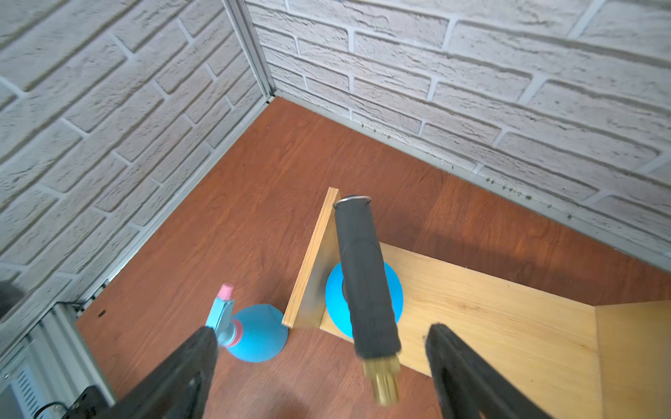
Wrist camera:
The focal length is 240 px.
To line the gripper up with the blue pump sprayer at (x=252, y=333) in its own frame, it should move 105 millimeters to the left and 220 millimeters down.
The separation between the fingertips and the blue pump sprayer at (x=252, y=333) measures 294 millimeters.
